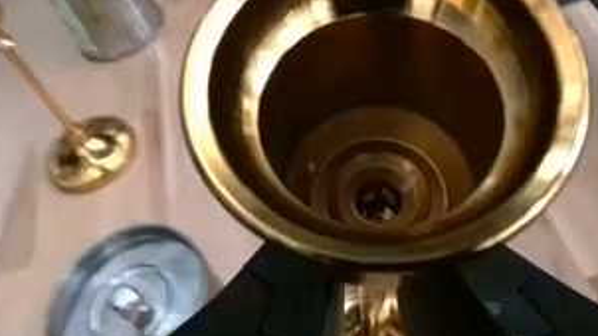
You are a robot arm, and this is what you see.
Input: Find the depth of point (331, 8).
[1] 3.6 in
[2] 1.1 in
[3] 2.0 in
[4] 0.6 in
Output: 1
Input: Find the depth of point (270, 28).
[1] 6.6 in
[2] 3.5 in
[3] 23.4 in
[4] 12.4 in
Output: 2
Input: Find the depth of point (323, 46).
[1] 2.6 in
[2] 3.7 in
[3] 5.3 in
Output: 2
